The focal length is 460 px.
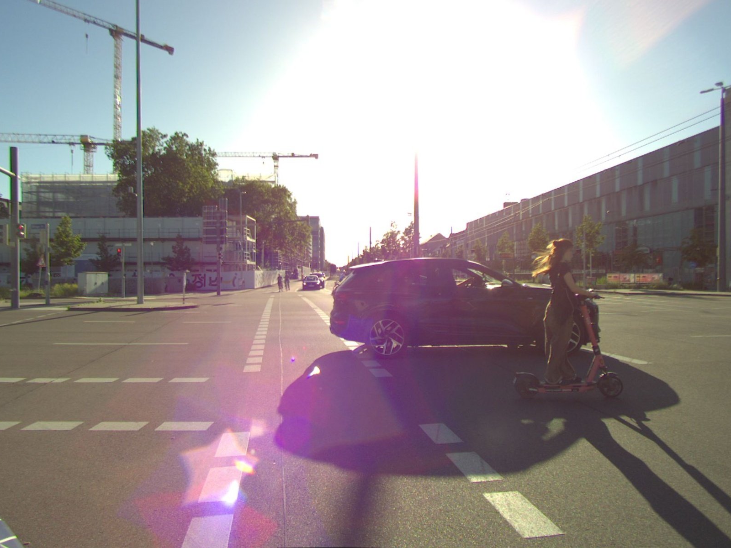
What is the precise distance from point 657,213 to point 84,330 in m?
69.4

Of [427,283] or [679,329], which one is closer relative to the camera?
[427,283]

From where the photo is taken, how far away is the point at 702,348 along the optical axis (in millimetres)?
8082

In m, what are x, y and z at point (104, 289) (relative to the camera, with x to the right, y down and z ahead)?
(-19.76, 1.15, 33.06)

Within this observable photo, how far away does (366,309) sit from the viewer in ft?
24.9

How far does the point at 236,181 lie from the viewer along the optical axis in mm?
75285

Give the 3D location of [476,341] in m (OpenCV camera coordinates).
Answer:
(1.81, 1.09, 7.71)

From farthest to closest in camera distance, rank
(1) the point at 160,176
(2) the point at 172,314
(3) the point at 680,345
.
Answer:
(1) the point at 160,176
(2) the point at 172,314
(3) the point at 680,345

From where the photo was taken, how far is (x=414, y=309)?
759 cm

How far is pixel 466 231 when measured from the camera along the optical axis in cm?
3495

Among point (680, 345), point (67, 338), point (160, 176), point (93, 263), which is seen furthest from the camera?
point (160, 176)

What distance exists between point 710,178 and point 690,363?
59515mm

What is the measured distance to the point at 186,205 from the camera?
63.5 metres

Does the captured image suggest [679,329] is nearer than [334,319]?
No

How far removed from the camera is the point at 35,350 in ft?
27.6

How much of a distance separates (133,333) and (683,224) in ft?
215

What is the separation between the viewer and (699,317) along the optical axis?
13.1 m

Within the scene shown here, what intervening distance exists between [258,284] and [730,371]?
51.7 m

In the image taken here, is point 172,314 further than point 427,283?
Yes

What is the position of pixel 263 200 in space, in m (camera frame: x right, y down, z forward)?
(-17.23, -11.91, 75.22)

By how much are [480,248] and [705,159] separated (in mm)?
27531

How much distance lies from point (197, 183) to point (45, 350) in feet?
190

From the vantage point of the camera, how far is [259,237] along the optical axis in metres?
74.3
